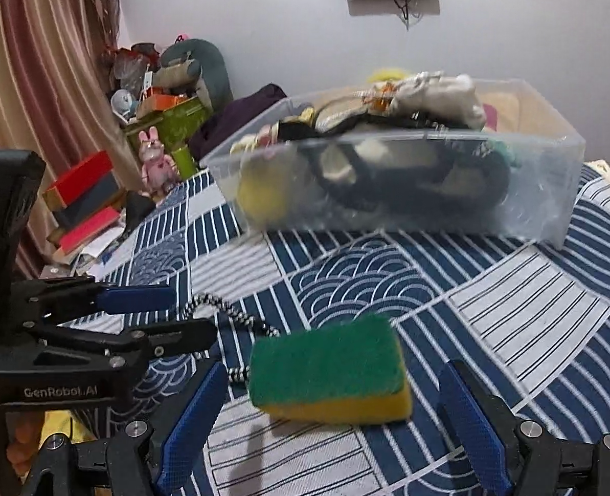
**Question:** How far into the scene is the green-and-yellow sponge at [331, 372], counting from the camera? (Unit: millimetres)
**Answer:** Maybe 103 mm.

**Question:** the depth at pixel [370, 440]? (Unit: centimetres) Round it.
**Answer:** Looks like 11 cm.

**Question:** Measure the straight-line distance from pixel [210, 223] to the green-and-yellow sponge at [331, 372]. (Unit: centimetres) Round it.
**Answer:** Best guess: 22 cm.

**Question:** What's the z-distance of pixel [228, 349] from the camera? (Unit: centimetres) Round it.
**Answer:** I'd estimate 17 cm.

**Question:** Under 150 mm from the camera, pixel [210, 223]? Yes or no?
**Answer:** no

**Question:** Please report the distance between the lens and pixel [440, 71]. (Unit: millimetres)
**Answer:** 1189 mm.

